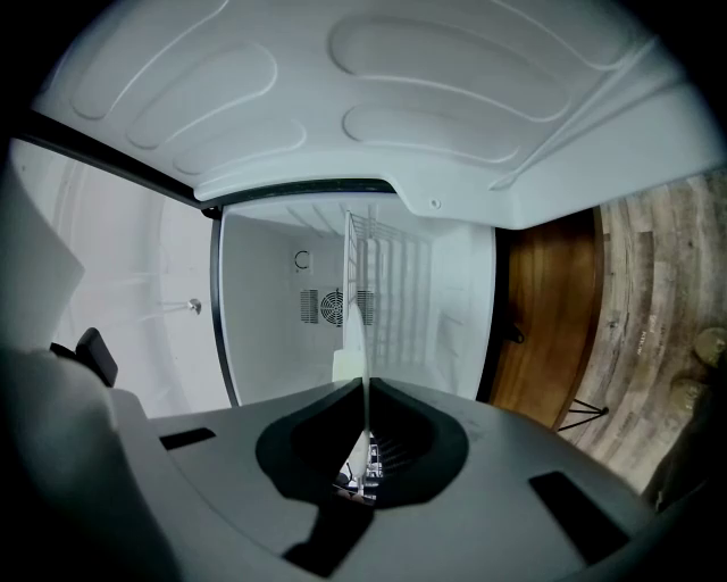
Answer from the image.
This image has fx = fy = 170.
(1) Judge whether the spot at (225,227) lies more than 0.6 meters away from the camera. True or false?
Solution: false
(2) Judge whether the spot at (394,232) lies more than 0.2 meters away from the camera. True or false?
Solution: true
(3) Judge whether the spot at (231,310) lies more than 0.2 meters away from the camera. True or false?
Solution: true
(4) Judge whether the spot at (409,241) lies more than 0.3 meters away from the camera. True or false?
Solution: true
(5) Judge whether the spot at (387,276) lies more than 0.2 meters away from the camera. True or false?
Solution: true
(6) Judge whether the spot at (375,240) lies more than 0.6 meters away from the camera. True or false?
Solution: false
